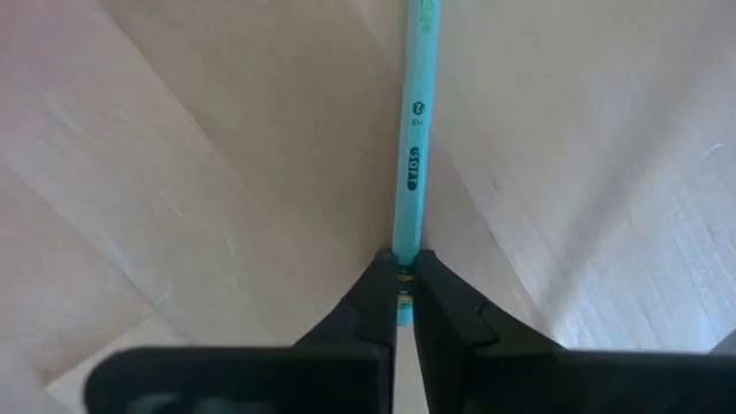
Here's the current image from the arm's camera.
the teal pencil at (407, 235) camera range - 10 cm
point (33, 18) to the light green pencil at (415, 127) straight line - 8 cm
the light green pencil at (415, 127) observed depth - 9 cm
